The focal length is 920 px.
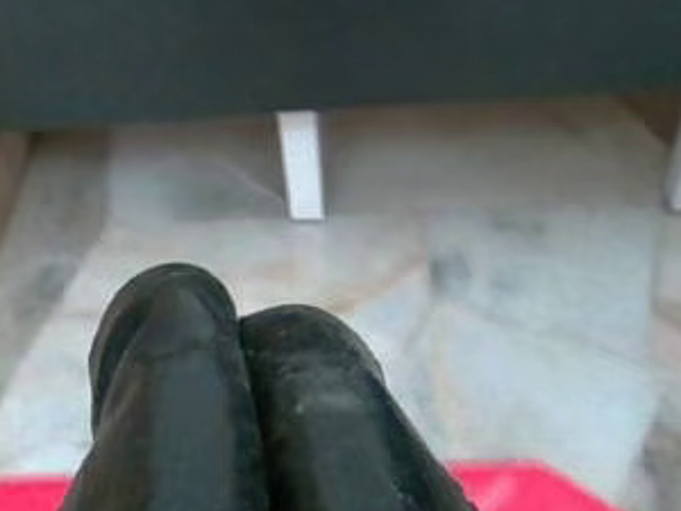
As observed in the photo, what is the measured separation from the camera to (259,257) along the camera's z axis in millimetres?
1011

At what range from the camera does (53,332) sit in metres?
0.95

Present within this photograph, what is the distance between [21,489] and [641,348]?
71.3 cm

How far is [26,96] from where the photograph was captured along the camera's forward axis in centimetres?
81.0

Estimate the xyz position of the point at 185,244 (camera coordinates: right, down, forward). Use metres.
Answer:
(-0.180, -0.013, 1.035)

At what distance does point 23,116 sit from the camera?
825 millimetres

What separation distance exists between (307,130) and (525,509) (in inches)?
27.05

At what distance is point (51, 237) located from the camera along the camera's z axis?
1056 mm

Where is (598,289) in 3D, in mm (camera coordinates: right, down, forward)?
(250, 35, 952)

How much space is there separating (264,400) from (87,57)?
766 millimetres

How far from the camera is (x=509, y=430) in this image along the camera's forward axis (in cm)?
84.4

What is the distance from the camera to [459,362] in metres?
0.90

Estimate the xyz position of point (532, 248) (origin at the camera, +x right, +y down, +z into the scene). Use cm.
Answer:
(19.4, -0.6, 99.3)

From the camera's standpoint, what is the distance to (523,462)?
2.703ft

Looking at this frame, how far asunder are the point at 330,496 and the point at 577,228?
980 mm

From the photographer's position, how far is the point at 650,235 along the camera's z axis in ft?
3.28
